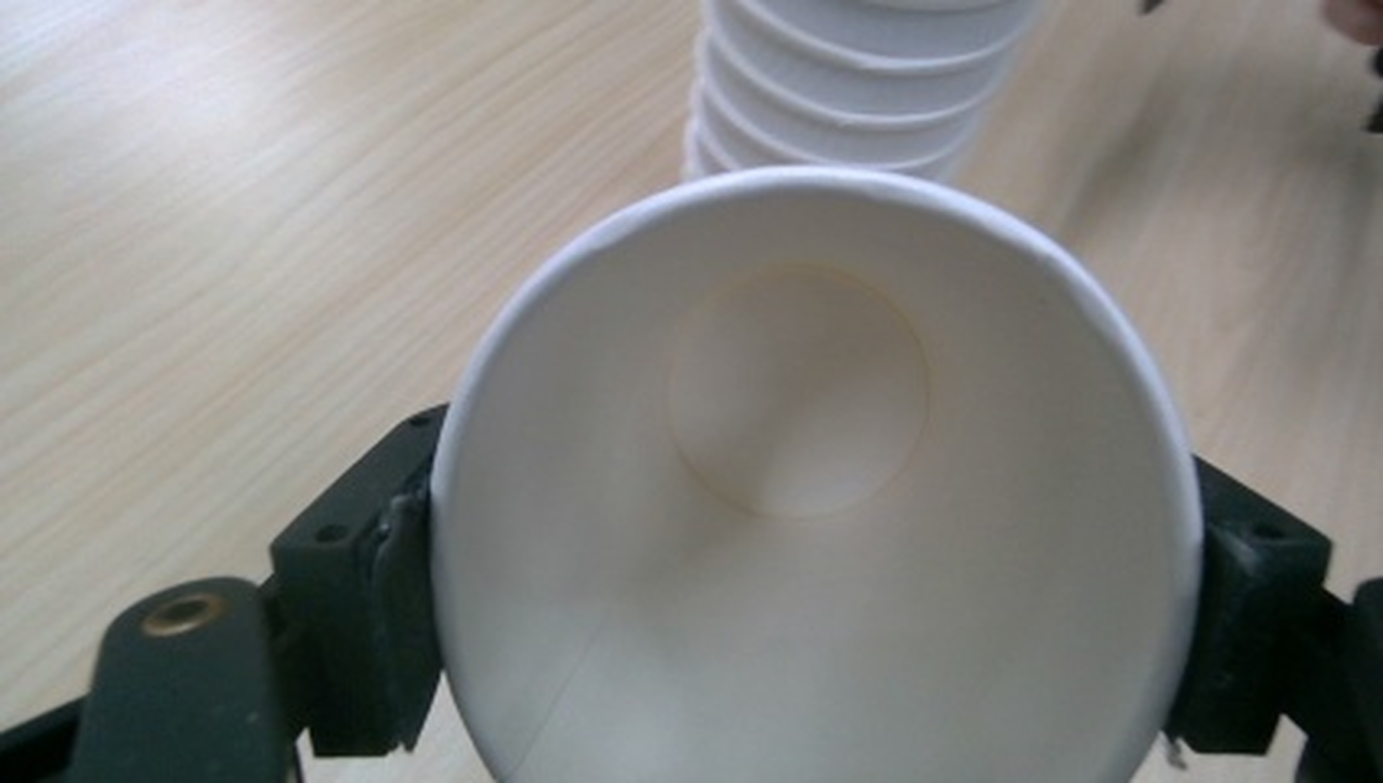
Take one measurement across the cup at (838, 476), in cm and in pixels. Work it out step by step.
Physical span: about 7.7 cm
Endpoints: (432, 476), (1192, 476)
Span in the image = 1192 - 432 = 760 px
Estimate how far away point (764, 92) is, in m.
0.17
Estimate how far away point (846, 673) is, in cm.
9.8
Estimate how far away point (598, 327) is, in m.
0.09
